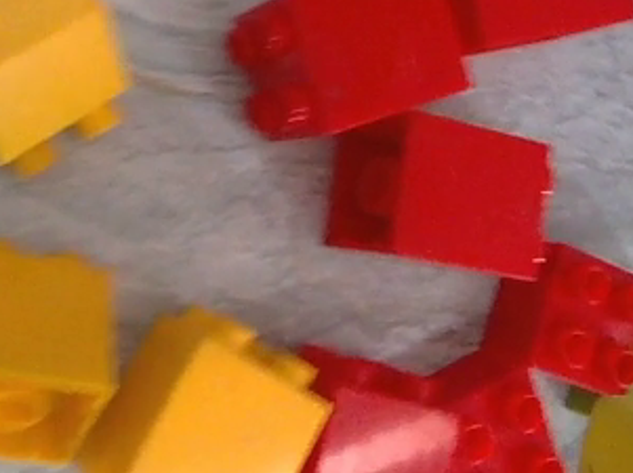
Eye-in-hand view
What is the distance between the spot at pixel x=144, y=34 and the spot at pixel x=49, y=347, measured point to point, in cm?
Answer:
7.5 centimeters
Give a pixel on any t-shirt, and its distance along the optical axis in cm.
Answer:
No t-shirt in view, so I can't say.
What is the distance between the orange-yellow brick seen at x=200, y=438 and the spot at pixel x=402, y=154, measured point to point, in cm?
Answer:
7.2 centimeters
